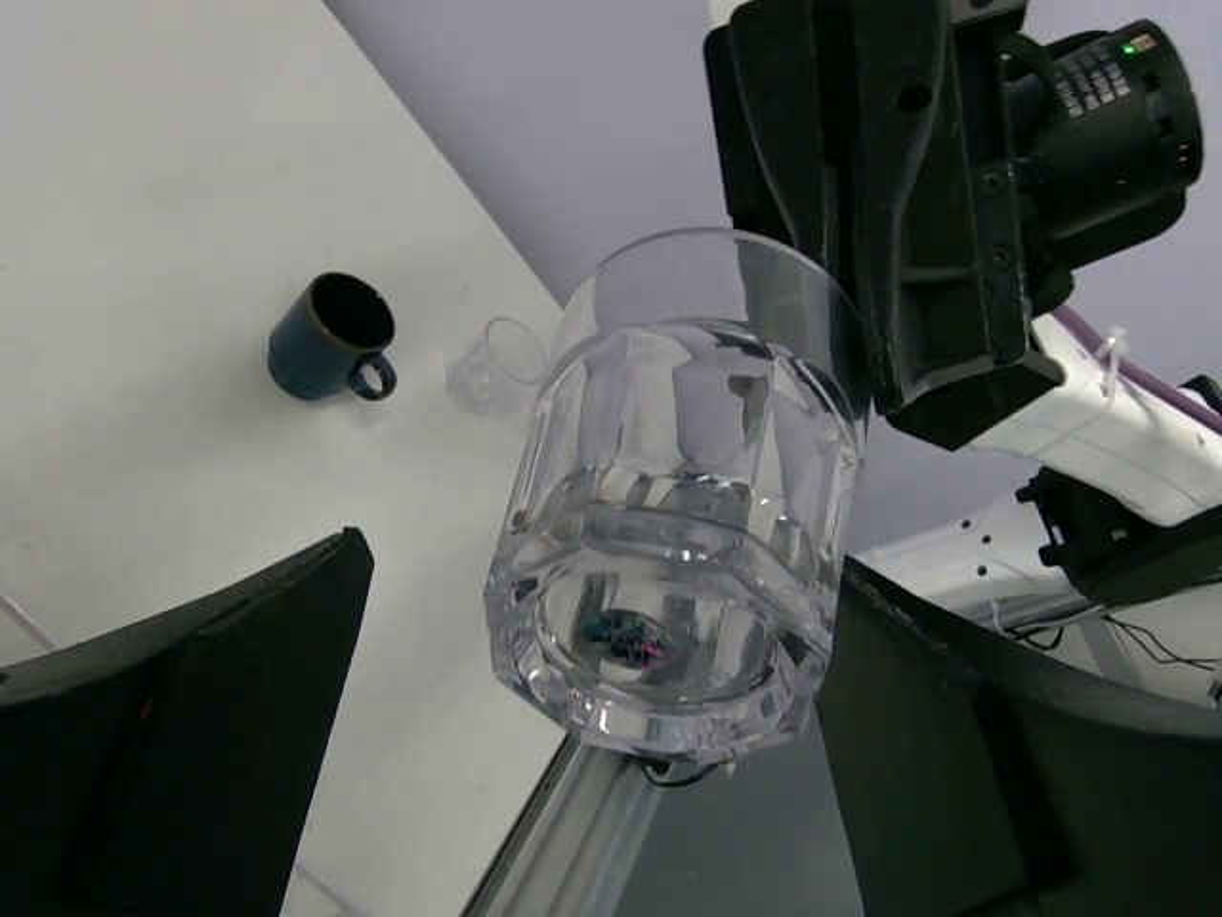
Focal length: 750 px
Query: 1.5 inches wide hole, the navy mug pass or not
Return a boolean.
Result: false
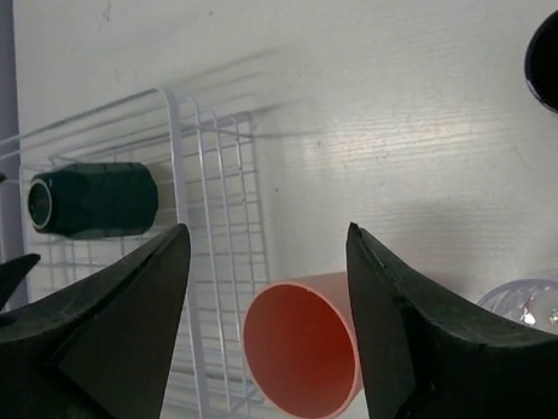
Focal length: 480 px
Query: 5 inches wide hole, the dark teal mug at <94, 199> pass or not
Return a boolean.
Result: true
